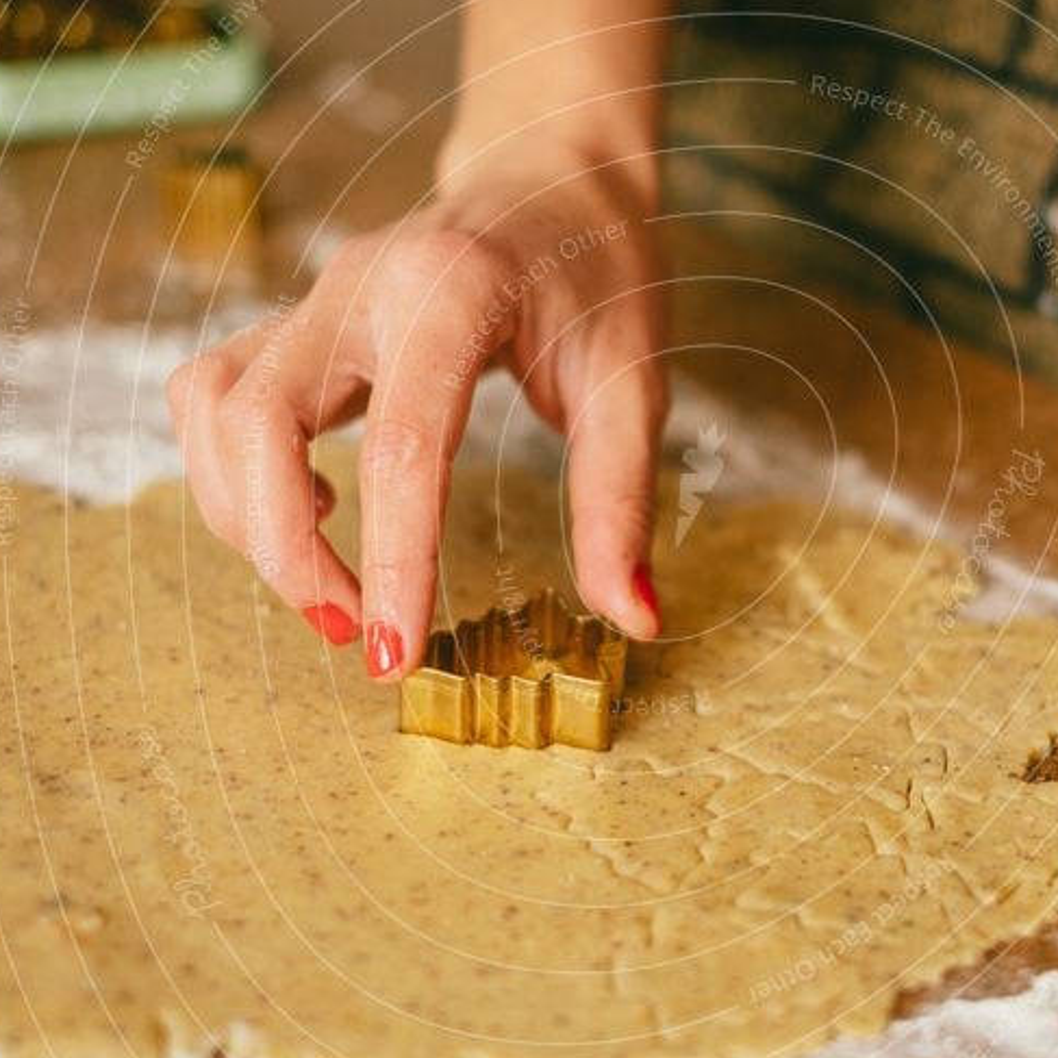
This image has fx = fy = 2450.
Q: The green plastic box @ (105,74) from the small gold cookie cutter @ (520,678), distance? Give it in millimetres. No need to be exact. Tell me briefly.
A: Just about 342 mm.
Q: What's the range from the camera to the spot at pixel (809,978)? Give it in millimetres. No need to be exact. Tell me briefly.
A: Somewhere near 486 mm.
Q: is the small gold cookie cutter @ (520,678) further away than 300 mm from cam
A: Yes
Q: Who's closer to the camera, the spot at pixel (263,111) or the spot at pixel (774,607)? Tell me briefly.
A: The spot at pixel (774,607), I think.
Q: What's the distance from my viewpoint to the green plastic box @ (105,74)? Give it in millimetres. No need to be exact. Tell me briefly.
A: Around 776 mm.
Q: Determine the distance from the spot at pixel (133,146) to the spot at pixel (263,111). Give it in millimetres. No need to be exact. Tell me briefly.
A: The distance is about 52 mm.
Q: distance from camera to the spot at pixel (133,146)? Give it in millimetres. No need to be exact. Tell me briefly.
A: The spot at pixel (133,146) sits about 789 mm away.
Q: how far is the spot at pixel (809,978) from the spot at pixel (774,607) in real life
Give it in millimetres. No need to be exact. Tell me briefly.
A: Best guess: 119 mm.
